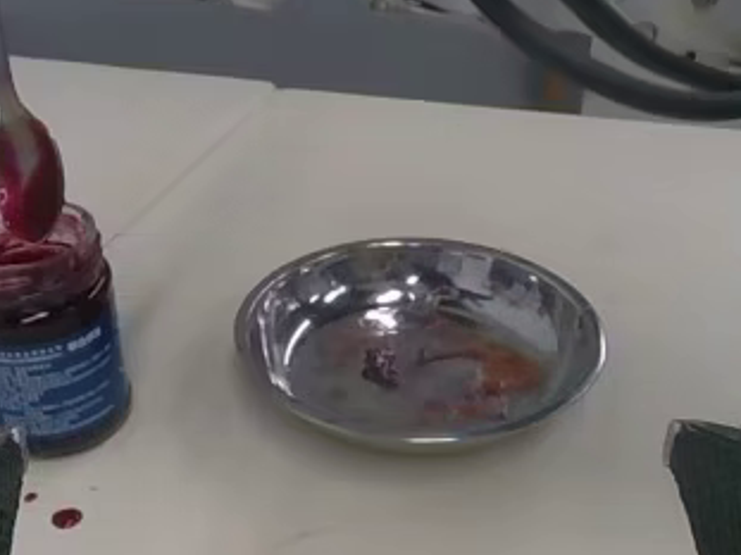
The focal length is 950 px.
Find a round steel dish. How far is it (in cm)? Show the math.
Location: (401, 344)
Edge pixels: (237, 344), (603, 344)
Size in the image = 603 − 237 = 366 px
Physical size ≈ 13.7 cm
Distance from the camera = focal length × physical size ÷ size in the image = 950 × 13.7 ÷ 366 = 35.6 cm
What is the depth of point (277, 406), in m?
0.363
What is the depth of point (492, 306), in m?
0.394
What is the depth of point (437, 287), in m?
0.407
